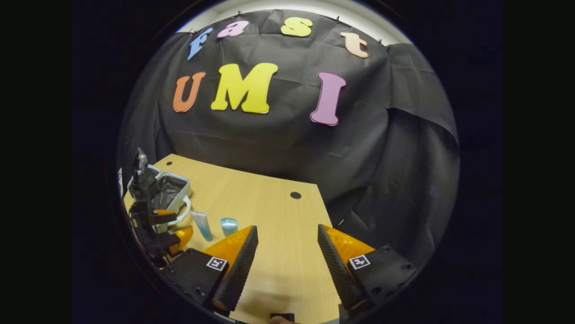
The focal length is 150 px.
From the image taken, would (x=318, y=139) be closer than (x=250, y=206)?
No

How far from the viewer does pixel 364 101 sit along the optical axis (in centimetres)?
67.1

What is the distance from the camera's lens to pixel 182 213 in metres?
0.440

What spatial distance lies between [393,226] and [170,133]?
5.335 feet

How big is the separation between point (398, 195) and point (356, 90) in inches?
29.20

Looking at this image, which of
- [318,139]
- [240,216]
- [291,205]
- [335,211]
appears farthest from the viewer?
[335,211]

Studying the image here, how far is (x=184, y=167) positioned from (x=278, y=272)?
0.825 meters

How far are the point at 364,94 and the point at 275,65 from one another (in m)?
0.539

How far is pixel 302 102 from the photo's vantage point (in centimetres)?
62.6

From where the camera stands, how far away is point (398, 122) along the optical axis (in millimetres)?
679

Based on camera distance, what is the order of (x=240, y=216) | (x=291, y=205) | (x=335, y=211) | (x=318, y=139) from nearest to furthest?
(x=240, y=216)
(x=291, y=205)
(x=318, y=139)
(x=335, y=211)

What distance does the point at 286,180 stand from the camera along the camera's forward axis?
83.9 centimetres

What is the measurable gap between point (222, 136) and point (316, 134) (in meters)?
0.514

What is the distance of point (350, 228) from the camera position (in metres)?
0.981

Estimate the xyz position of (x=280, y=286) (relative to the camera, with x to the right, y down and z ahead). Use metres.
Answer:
(-0.008, 0.331, 0.281)

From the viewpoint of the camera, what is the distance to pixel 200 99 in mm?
665

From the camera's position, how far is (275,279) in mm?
301

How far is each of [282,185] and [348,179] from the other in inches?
16.87

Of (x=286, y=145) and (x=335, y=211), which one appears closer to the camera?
(x=286, y=145)

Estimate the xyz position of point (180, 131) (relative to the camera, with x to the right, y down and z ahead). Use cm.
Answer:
(-67.6, -32.9, 74.7)

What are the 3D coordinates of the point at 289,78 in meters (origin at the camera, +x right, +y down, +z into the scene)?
(0.025, -0.534, 0.577)

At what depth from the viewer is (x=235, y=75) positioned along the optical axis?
58.0cm

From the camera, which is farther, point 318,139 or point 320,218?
point 318,139
